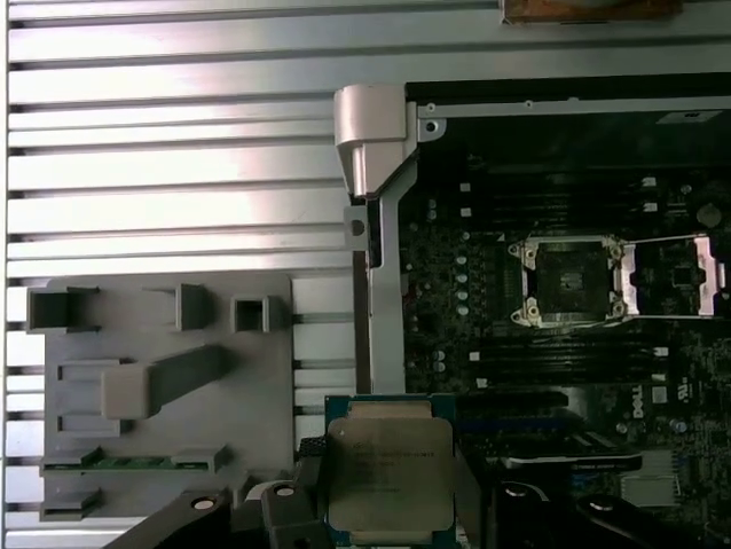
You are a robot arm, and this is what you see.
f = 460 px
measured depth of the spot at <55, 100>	0.41 m.
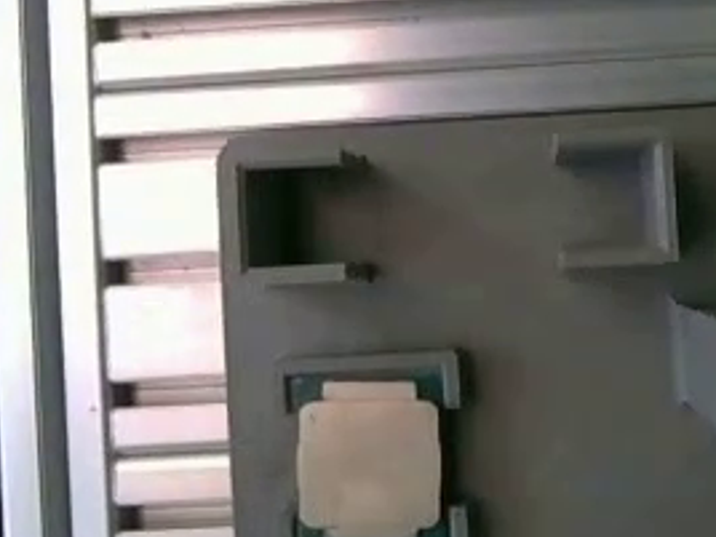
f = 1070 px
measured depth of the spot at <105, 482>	0.36 m.
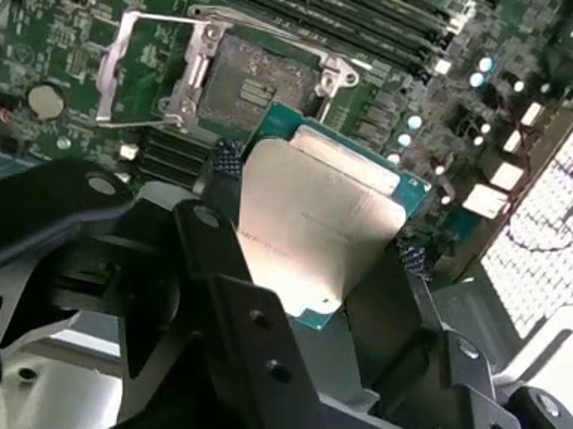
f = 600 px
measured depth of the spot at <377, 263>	0.15 m.
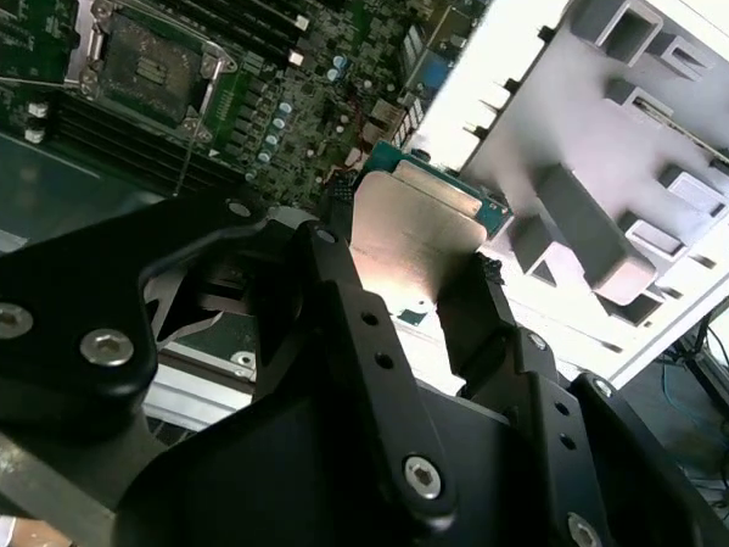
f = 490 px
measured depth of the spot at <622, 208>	0.40 m.
